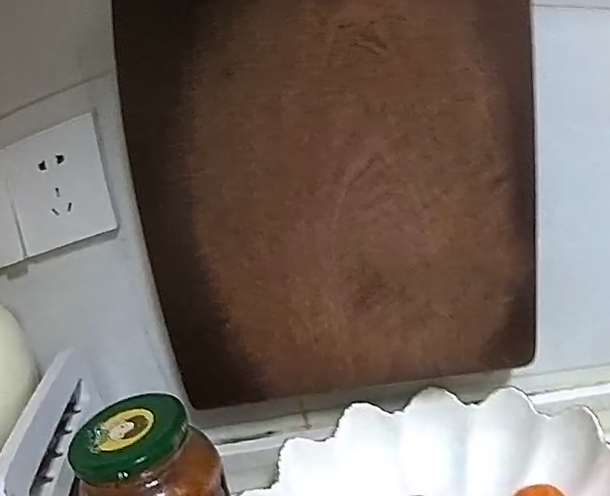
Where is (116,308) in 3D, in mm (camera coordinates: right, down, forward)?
(-152, 39, 438)

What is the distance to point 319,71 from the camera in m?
0.352

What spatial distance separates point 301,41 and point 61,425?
0.308 meters

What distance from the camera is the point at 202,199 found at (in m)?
0.380

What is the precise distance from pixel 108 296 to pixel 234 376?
0.122 m

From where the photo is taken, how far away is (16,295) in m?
0.439

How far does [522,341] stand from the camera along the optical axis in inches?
15.24

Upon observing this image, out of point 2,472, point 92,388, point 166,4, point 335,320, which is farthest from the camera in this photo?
point 92,388

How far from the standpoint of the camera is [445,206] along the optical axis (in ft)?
1.210

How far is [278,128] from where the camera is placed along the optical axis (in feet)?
1.194

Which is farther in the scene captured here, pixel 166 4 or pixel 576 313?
pixel 576 313

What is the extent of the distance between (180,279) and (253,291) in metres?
0.053

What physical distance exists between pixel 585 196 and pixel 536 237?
2.48 inches

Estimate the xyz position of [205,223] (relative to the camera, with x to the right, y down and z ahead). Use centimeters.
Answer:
(-6.8, -1.9, 38.5)

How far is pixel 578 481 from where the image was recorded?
0.346 m

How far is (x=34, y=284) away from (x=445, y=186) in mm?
326

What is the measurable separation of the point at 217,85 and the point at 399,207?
145mm

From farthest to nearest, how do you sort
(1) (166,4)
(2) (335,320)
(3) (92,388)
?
(3) (92,388) → (2) (335,320) → (1) (166,4)

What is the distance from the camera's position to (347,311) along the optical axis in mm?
394

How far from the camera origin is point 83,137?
1.290 feet

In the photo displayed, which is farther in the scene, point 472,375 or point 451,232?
point 472,375

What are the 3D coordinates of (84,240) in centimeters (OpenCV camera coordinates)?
(-17.1, -1.5, 42.2)

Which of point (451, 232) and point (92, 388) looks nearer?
point (451, 232)
